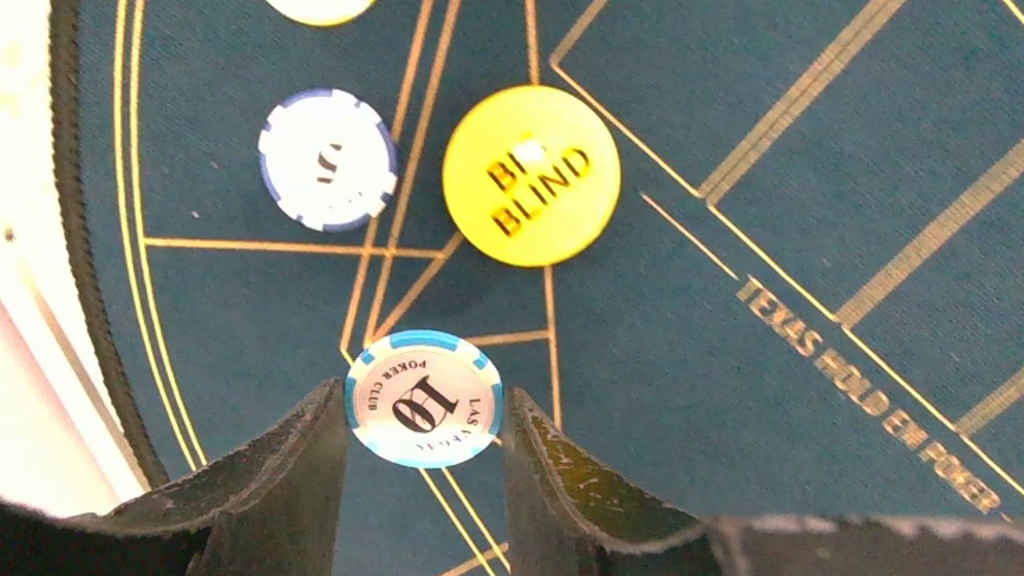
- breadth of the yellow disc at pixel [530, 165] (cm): 5
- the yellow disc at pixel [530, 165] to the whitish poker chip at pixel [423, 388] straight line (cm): 8
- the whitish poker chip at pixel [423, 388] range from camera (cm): 14
